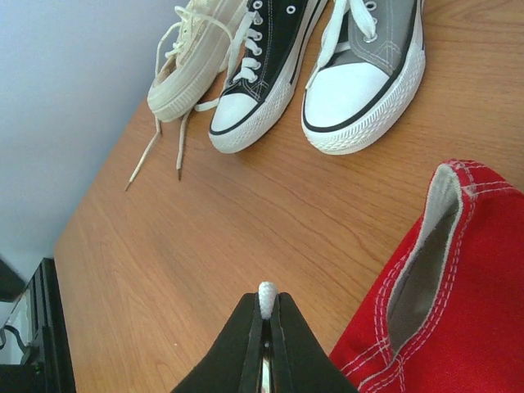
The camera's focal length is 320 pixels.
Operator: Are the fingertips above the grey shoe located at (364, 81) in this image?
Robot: No.
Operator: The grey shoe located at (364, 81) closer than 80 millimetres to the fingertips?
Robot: No.
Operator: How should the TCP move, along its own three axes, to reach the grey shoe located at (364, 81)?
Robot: Right by 65 millimetres; up by 48 millimetres; forward by 155 millimetres.
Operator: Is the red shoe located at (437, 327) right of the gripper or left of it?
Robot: Right.
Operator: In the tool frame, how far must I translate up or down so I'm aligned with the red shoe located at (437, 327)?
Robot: Down by 37 millimetres.
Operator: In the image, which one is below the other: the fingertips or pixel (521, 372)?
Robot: Pixel (521, 372).
